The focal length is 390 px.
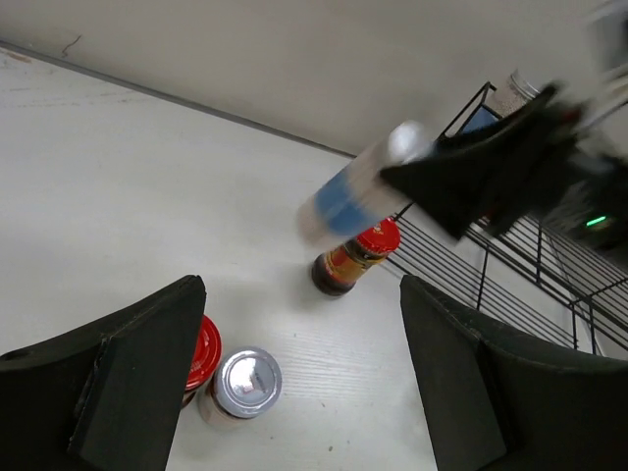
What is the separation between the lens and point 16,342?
1.175ft

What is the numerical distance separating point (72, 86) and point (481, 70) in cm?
63.0

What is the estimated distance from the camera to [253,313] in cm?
47.4

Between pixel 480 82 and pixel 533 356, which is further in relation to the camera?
pixel 480 82

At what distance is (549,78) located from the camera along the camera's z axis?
25.25 inches

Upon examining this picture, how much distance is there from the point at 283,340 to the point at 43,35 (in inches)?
21.72

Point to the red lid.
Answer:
(201, 351)

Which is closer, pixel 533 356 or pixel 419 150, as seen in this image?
pixel 533 356

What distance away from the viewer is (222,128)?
62.9 centimetres

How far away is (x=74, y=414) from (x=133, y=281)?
15.92 inches

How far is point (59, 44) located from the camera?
55.9 cm

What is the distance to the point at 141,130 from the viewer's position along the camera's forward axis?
21.87 inches

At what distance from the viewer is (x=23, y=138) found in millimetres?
472

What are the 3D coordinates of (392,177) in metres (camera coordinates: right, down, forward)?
(0.055, -0.047, 0.280)

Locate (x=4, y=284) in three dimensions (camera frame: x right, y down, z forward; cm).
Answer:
(-31.3, 4.3, 38.1)

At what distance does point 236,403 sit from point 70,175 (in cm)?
35.7

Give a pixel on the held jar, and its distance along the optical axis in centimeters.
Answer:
[353, 194], 31.1 centimeters

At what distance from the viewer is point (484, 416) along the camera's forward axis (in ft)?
0.264

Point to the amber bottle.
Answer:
[351,259]
